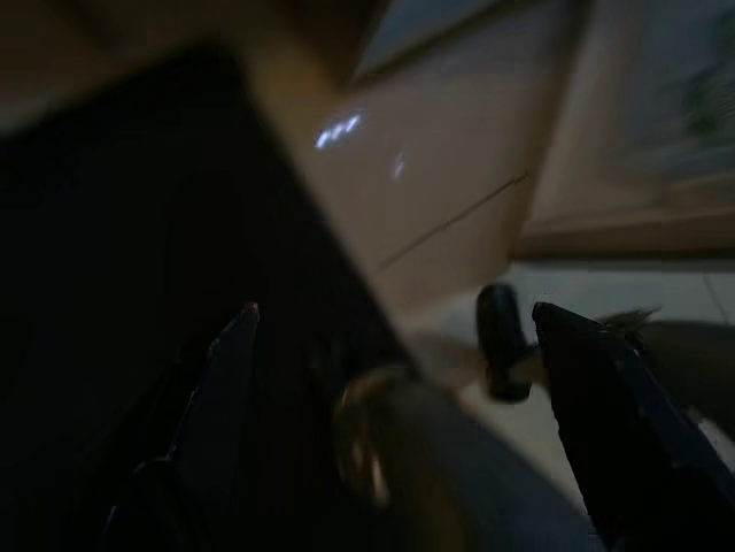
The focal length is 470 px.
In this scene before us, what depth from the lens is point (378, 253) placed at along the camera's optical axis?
712 mm

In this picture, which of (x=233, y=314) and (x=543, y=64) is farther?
(x=543, y=64)

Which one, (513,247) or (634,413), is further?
(513,247)

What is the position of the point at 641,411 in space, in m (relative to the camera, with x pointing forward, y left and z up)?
(0.074, -0.043, -0.022)

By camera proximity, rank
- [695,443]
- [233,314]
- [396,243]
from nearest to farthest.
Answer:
1. [695,443]
2. [233,314]
3. [396,243]

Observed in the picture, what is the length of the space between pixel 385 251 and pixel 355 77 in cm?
26.3

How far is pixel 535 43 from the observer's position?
34.19 inches

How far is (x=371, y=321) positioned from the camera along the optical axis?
2.364ft

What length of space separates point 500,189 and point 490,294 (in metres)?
0.18

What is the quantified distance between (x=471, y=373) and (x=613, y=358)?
0.71 metres

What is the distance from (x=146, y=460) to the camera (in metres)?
0.07

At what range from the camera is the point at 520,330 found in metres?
0.75

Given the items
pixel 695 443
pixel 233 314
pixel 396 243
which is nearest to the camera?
pixel 695 443

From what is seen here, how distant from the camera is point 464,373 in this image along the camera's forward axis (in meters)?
0.76

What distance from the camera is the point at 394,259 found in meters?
0.72

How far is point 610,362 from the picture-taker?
0.08 metres

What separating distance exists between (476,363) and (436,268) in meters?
0.18

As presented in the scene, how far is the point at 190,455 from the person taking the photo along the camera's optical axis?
72mm

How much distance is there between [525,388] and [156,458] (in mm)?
744

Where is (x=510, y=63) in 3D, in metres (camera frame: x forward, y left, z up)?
(0.847, -0.254, 0.385)

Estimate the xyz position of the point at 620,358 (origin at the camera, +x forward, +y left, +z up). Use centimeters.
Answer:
(8.2, -4.4, -1.5)

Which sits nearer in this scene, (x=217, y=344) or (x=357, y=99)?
(x=217, y=344)

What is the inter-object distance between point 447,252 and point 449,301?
0.08 m
